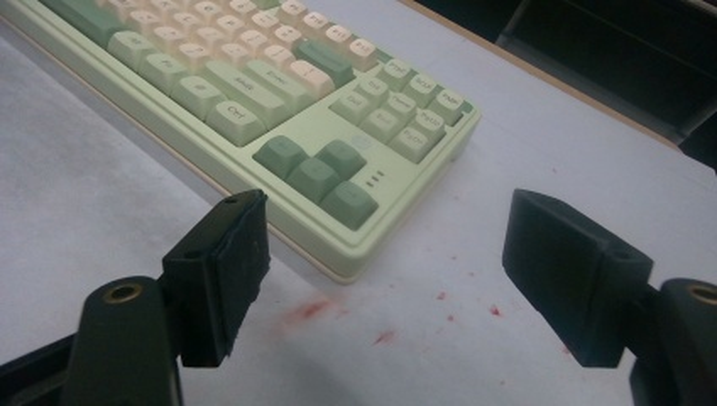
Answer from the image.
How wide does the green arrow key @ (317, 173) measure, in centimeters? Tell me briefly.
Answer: Width-wise, the green arrow key @ (317, 173) comes in at 1.7 cm.
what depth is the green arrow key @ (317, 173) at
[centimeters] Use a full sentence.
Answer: Relative to the camera, the green arrow key @ (317, 173) sits at a depth of 15.8 cm.
